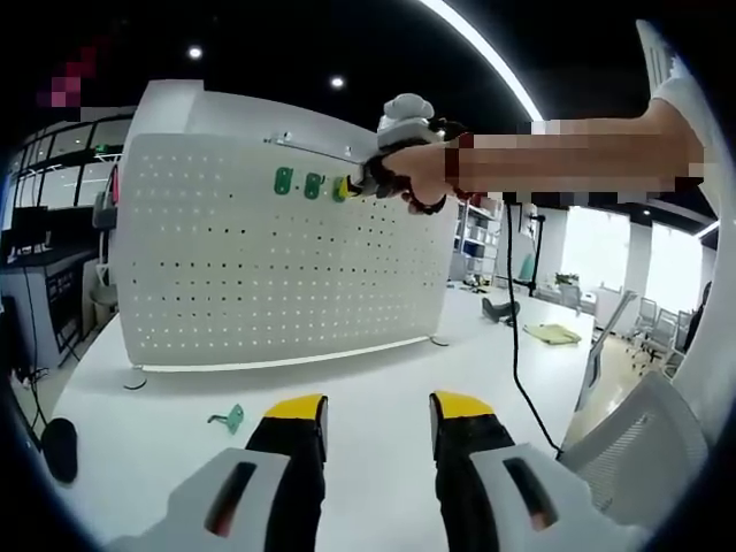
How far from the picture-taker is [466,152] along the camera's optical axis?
0.197 m

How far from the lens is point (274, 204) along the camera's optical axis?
0.340 m

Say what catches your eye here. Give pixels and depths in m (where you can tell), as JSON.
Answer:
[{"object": "loose green hook", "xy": [231, 419], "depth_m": 0.222}, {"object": "white table", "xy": [380, 368], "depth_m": 0.454}, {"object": "white chair", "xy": [638, 443]}, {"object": "black cable", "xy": [515, 340]}, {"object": "white pegboard", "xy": [276, 265], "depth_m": 0.366}]

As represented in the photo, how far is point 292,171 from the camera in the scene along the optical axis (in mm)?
343

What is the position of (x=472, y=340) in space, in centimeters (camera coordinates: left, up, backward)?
(-28.9, -17.3, -65.9)

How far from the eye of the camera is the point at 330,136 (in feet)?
8.743

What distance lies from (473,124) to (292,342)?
372.6 cm

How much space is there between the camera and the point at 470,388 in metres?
0.407

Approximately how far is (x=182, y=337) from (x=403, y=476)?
0.368 m

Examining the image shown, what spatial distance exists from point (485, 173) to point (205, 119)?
2977 mm

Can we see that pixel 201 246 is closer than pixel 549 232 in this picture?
Yes

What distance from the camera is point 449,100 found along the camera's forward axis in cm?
236.0

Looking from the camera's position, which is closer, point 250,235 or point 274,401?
point 274,401

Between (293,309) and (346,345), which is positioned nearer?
(293,309)

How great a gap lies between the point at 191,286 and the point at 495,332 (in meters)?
0.848

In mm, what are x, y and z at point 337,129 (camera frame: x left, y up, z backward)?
(468, 1984, -2697)

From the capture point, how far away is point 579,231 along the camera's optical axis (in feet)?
12.630

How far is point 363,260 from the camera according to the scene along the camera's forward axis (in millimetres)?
463
